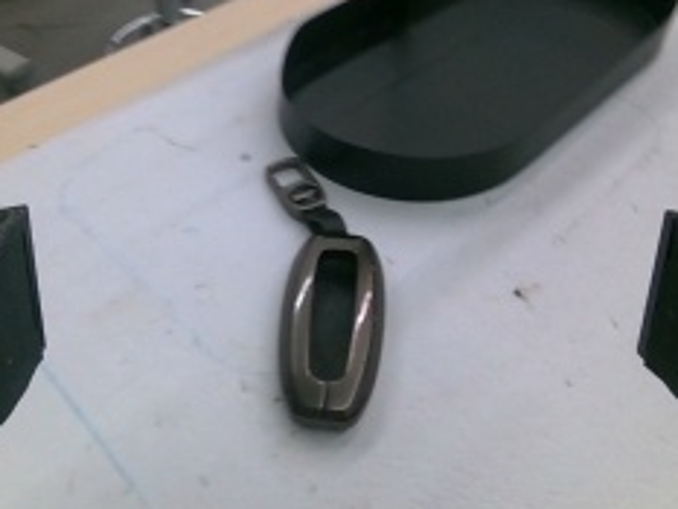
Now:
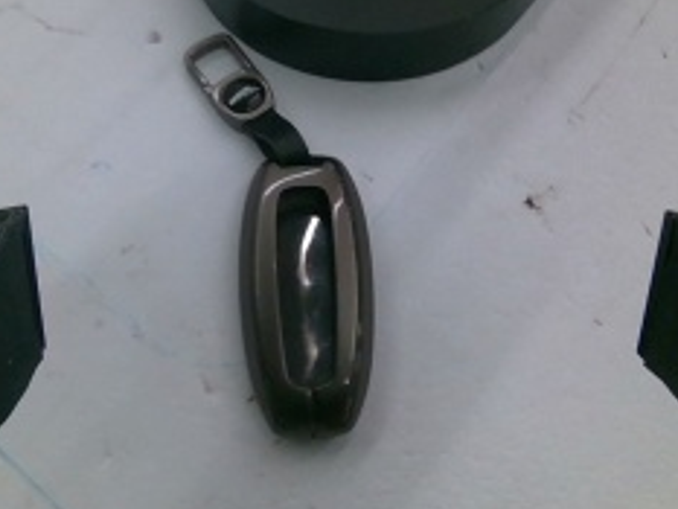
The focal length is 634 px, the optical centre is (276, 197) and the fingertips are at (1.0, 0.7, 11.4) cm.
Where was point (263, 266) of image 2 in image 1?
[301, 299]
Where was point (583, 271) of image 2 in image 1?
[558, 345]
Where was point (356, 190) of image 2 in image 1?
[379, 261]
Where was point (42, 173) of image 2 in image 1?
[147, 229]
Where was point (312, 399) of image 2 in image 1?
[325, 395]
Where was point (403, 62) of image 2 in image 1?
[429, 183]
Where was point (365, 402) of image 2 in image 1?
[367, 409]
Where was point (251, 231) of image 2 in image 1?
[295, 277]
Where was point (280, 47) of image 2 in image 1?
[337, 170]
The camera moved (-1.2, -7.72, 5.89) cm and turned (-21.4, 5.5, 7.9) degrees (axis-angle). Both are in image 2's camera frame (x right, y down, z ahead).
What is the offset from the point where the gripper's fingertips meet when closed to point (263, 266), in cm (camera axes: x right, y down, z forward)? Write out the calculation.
In image 1: (301, 299)
Lens distortion: small
Without the rotation = (301, 299) rotated by (21.4, -5.5, -7.9) degrees = (237, 60)
Parallax in y = 60 − 266 = -206 px
Pixels from centre = 60 − 197 = -137 px
Depth = (focal length × move down − pixels from centre × move ahead) / parallax = (634 × (-7.72) − (-137) × 5.89) / (-206) = (-4894.48 − (-806.93)) / (-206) = -4087.55 / (-206) = 19.8 cm
Right of the camera = (x − centre x) × depth / focal length = (263 − 276) × 19.8 / 634 = -0.4 cm
Down from the camera = (y − centre y) × depth / focal length = (266 − 197) × 19.8 / 634 = 2.2 cm
From the fingertips = (right, down, depth) − fingertips = (-0.4, 2.2, 19.8) − (1.0, 0.7, 11.4) = (-1.4, 1.5, 8.4) cm
Would closing now pinch that exact spot? no
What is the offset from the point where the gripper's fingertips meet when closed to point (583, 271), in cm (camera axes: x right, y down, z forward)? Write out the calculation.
In image 1: (558, 345)
Lens distortion: small
Without the rotation = (558, 345) rotated by (21.4, -5.5, -7.9) degrees = (487, 70)
Parallax in y = 70 − 271 = -201 px
Pixels from centre = 70 − 197 = -127 px
Depth = (focal length × move down − pixels from centre × move ahead) / parallax = (634 × (-7.72) − (-127) × 5.89) / (-201) = (-4894.48 − (-748.03)) / (-201) = -4146.45 / (-201) = 20.6 cm
Right of the camera = (x − centre x) × depth / focal length = (583 − 276) × 20.6 / 634 = 10.0 cm
Down from the camera = (y − centre y) × depth / focal length = (271 − 197) × 20.6 / 634 = 2.4 cm
From the fingertips = (right, down, depth) − fingertips = (10.0, 2.4, 20.6) − (1.0, 0.7, 11.4) = (9.0, 1.7, 9.2) cm
Would closing now pinch that exact spot? no
